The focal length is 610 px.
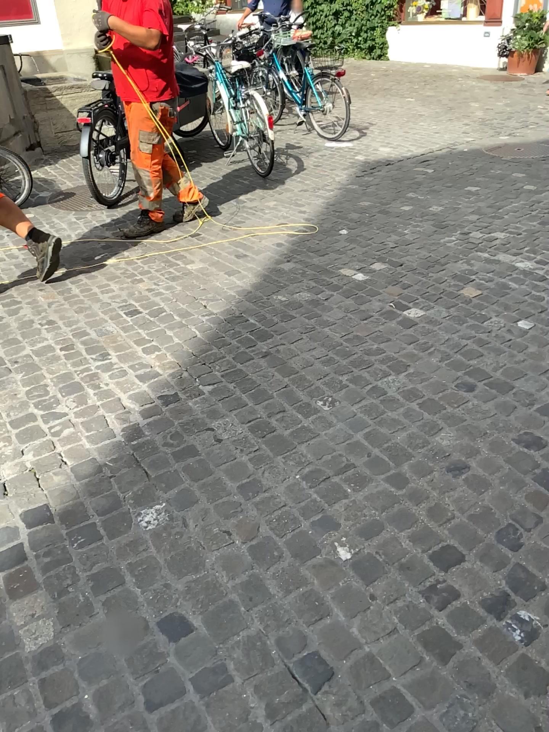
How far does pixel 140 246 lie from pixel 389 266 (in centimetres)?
169

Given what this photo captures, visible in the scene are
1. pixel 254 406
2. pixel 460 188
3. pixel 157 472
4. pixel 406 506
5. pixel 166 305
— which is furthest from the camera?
pixel 460 188

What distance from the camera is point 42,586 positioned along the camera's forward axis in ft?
5.70

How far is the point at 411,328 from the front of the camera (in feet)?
9.66

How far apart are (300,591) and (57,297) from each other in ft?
8.05

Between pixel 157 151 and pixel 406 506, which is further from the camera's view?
pixel 157 151

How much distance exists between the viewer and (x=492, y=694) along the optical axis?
145 cm

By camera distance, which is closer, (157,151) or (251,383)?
(251,383)

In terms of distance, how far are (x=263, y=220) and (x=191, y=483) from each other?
2.77 meters

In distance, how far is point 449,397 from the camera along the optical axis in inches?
96.7

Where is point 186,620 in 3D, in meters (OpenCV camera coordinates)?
(-0.23, 0.70, 1.63)

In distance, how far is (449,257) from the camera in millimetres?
3680

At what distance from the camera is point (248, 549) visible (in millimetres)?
1834

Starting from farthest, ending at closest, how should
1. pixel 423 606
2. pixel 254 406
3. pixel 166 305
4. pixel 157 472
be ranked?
pixel 166 305
pixel 254 406
pixel 157 472
pixel 423 606

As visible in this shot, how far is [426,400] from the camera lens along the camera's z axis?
8.02 ft

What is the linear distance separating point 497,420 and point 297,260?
1.80m

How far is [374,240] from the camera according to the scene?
3.99 m

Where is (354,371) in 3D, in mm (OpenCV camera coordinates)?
(353, 59, 2637)

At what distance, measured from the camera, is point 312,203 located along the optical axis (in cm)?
473

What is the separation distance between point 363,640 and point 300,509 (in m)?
0.49

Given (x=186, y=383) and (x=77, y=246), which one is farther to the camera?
(x=77, y=246)

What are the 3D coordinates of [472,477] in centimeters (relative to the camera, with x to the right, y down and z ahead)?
(67, 41, 206)

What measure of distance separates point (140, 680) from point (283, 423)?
108 cm
